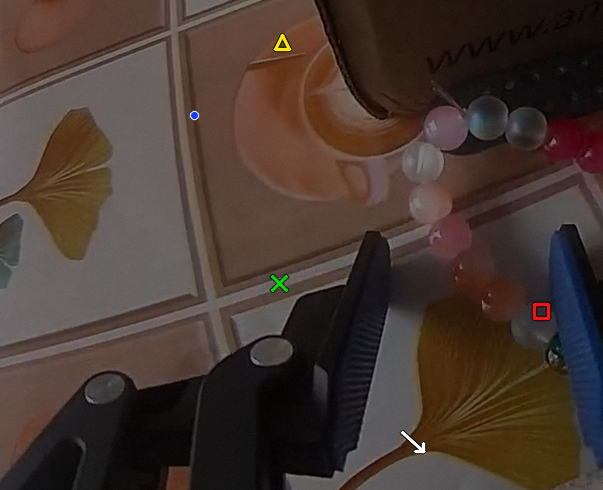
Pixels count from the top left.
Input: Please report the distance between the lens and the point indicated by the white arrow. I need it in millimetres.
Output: Depth: 119 millimeters.
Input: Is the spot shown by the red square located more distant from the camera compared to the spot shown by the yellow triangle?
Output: Nope.
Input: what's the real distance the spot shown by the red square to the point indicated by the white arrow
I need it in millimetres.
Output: My estimate is 42 millimeters.
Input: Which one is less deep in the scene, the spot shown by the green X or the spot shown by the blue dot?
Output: It's the spot shown by the green X.
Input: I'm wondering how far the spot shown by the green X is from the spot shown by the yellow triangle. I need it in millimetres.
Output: Straight line: 77 millimeters.
